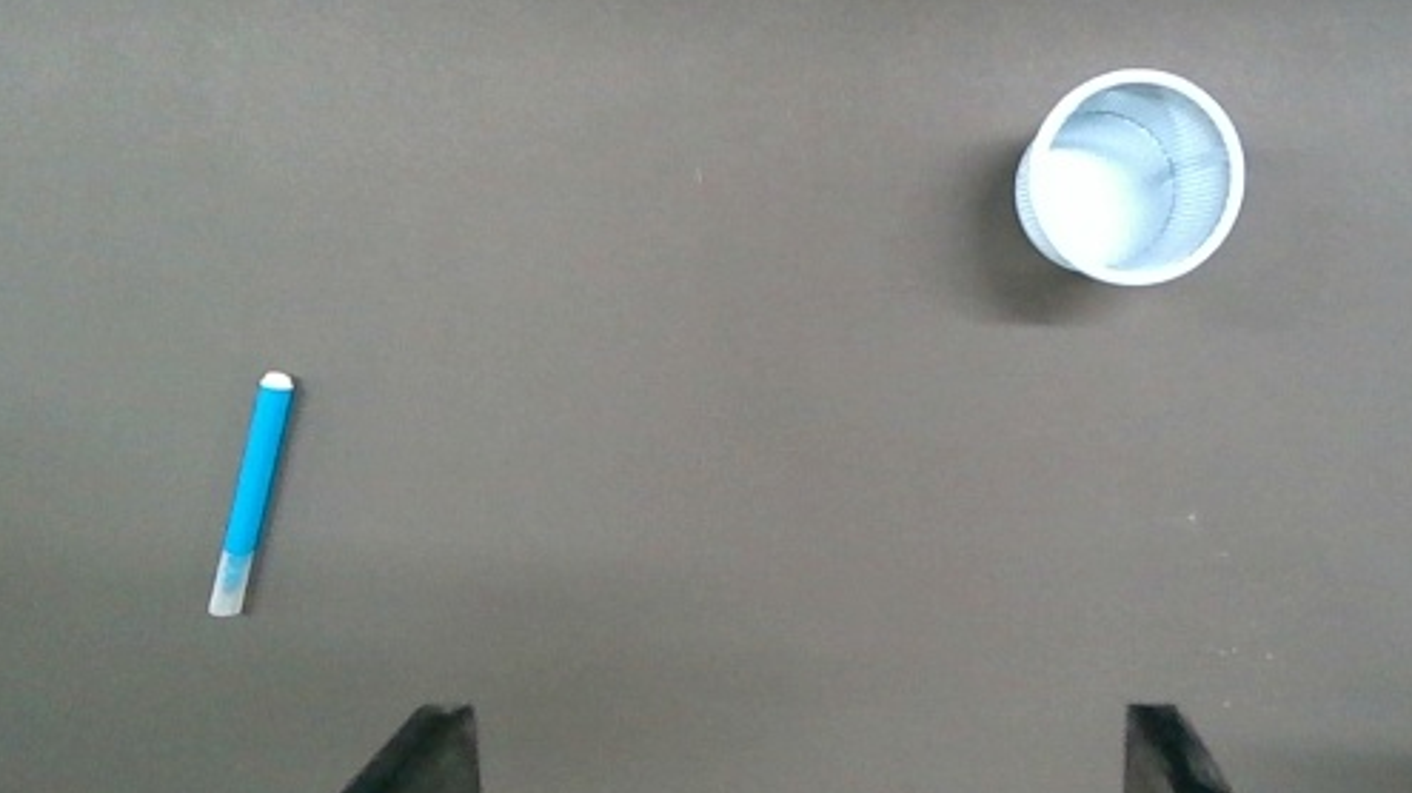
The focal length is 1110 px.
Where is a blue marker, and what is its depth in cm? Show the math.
Pixel: (278, 386)
Edges: (224, 614), (280, 372)
Span in the image = √((280 - 224)² + (614 - 372)²) = 248 px
Physical span ≈ 13.5 cm
Distance from the camera = focal length × physical span / span in the image = 1110 × 13.5 / 248 = 60.4 cm
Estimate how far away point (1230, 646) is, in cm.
57.4
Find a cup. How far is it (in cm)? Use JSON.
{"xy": [1133, 166], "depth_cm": 53.0}
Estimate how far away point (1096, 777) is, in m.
0.58
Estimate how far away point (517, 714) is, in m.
0.58
